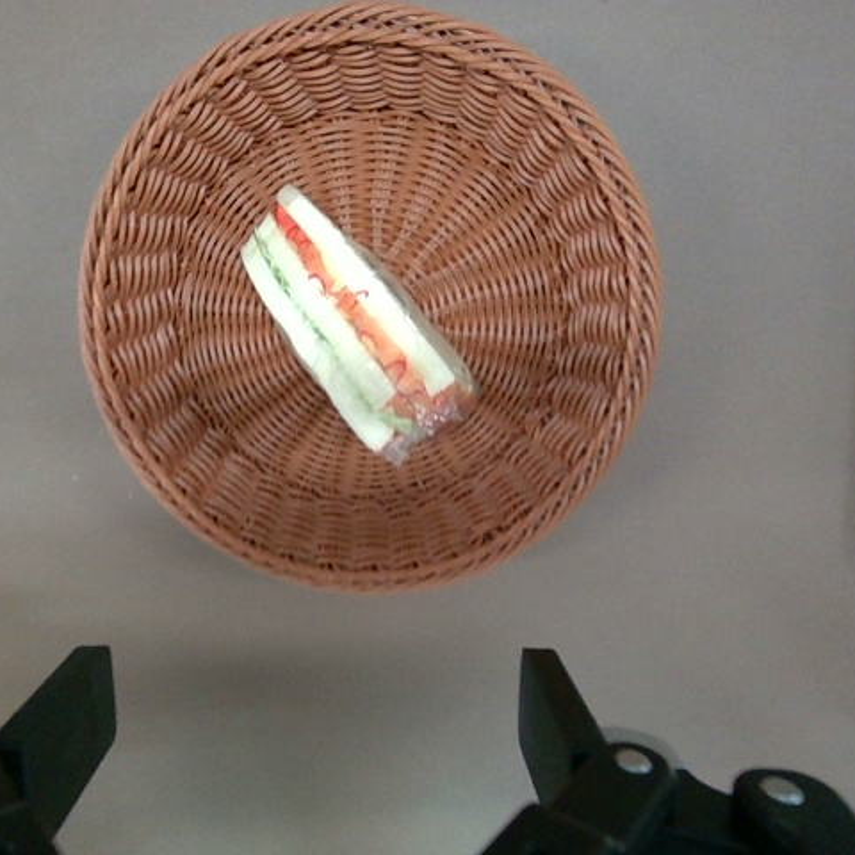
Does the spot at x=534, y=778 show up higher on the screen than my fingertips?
no
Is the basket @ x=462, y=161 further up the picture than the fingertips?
yes
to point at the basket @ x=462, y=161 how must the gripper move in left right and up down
right by 60 mm, up by 161 mm
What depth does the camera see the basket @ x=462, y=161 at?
around 361 mm
